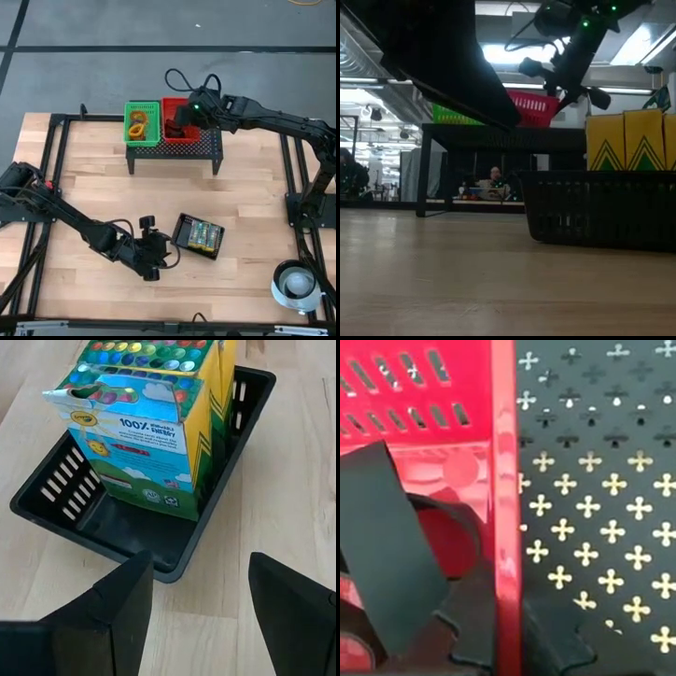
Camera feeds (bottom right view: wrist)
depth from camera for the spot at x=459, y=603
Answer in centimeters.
The spot at x=459, y=603 sits about 7.8 centimeters away.
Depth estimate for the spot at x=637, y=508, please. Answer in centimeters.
Somewhere near 14.5 centimeters.
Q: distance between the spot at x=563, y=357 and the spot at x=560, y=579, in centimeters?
Best guess: 7.9 centimeters.
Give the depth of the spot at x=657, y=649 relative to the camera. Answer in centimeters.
The depth is 13.5 centimeters.
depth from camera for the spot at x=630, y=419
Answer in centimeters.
It's 15.1 centimeters away.
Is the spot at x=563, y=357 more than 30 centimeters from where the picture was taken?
nope
